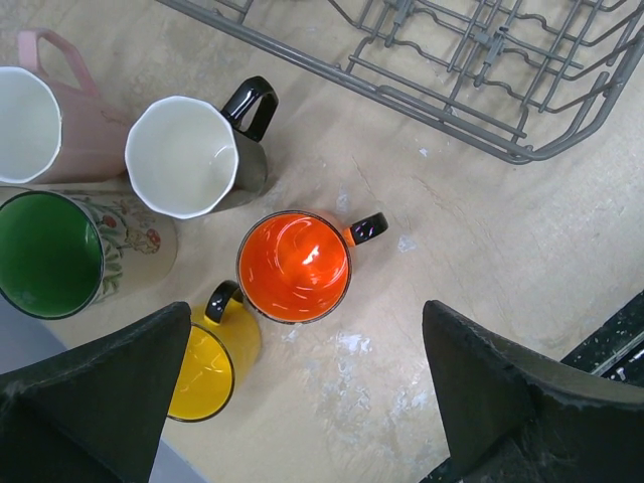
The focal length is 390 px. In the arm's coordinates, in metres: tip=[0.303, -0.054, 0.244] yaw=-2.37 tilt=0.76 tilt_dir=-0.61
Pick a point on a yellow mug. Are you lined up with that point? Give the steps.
Yellow mug: pixel (224, 342)
Spot straight below the gripper: (348, 261)
Gap right in the image ≈ -0.100 m
Gap up in the image ≈ -0.069 m
Image right, in the arm's axes = (cos(yaw), sin(yaw)) = (cos(-2.37), sin(-2.37)) = (-0.717, -0.697)
Image up, in the arm's axes = (-sin(yaw), cos(yaw)) = (0.697, -0.717)
Move = gap right · image right + gap up · image up = -0.100 · (-0.717, -0.697) + (-0.069) · (0.697, -0.717) = (0.024, 0.119) m
New position = tip + move = (0.303, -0.054) + (0.024, 0.119) = (0.327, 0.065) m
Distance to move = √(0.024² + 0.119²) = 0.121 m
Lined up (within 0.02 m)? 0.121 ≥ 0.02, so no
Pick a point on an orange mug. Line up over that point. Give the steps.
Orange mug: pixel (294, 259)
Spot straight below the gripper: (348, 261)
Gap right in the image ≈ -0.061 m
Gap up in the image ≈ -0.009 m
Image right, in the arm's axes = (cos(yaw), sin(yaw)) = (cos(-2.37), sin(-2.37)) = (-0.717, -0.697)
Image up, in the arm's axes = (-sin(yaw), cos(yaw)) = (0.697, -0.717)
Move = gap right · image right + gap up · image up = -0.061 · (-0.717, -0.697) + (-0.009) · (0.697, -0.717) = (0.037, 0.049) m
New position = tip + move = (0.303, -0.054) + (0.037, 0.049) = (0.340, -0.005) m
Distance to move = √(0.037² + 0.049²) = 0.061 m
Lined up before moving (within 0.02 m)? 0.061 ≥ 0.02, so no
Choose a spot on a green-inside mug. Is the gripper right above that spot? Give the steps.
Green-inside mug: pixel (78, 249)
Spot straight below the gripper: (348, 261)
Gap right in the image ≈ -0.279 m
Gap up in the image ≈ -0.001 m
Image right, in the arm's axes = (cos(yaw), sin(yaw)) = (cos(-2.37), sin(-2.37)) = (-0.717, -0.697)
Image up, in the arm's axes = (-sin(yaw), cos(yaw)) = (0.697, -0.717)
Move = gap right · image right + gap up · image up = -0.279 · (-0.717, -0.697) + (-0.001) · (0.697, -0.717) = (0.199, 0.195) m
New position = tip + move = (0.303, -0.054) + (0.199, 0.195) = (0.502, 0.141) m
Distance to move = √(0.199² + 0.195²) = 0.279 m
Lined up (within 0.02 m)? 0.279 ≥ 0.02, so no
